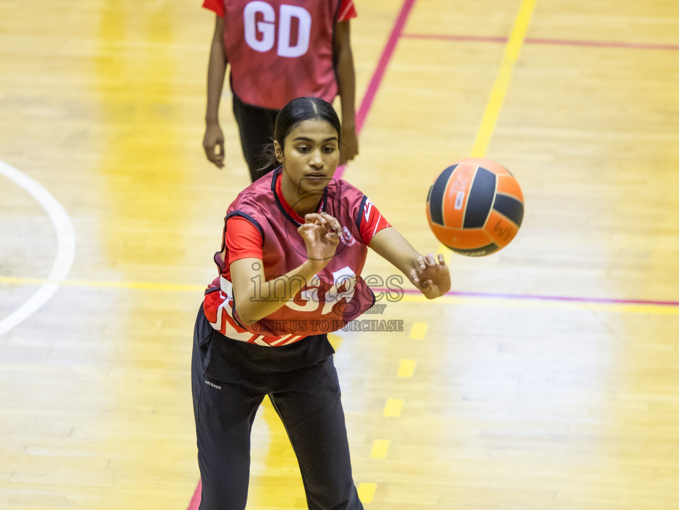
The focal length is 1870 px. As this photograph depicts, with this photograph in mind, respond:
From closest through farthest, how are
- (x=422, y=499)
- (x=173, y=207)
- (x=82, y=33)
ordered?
1. (x=422, y=499)
2. (x=173, y=207)
3. (x=82, y=33)

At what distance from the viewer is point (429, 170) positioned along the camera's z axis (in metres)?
13.6

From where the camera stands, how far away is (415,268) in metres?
5.80

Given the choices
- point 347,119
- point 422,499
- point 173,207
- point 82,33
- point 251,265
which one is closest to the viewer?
point 251,265

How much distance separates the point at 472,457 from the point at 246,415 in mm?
2594

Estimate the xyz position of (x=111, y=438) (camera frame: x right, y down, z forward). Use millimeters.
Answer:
(-1101, 882, 8993)

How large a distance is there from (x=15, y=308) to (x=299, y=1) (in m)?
2.84

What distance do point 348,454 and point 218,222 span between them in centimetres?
602

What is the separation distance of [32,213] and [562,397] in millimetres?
4630

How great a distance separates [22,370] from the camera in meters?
9.89

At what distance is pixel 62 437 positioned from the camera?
29.5 ft

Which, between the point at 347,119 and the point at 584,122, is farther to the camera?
the point at 584,122

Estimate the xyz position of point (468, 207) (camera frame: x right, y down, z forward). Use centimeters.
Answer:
(44, -16, 638)

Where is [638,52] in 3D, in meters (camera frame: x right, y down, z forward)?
(2.72, -1.84, 16.97)

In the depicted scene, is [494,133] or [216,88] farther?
[494,133]

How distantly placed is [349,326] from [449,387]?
97cm

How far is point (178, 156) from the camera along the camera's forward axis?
1406cm

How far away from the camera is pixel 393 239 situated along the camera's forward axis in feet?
19.9

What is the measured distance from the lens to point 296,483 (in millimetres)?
8554

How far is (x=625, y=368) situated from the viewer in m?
9.85

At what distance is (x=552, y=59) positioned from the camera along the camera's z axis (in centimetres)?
1673

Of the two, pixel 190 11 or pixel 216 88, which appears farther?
pixel 190 11

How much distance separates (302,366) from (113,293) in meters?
4.91
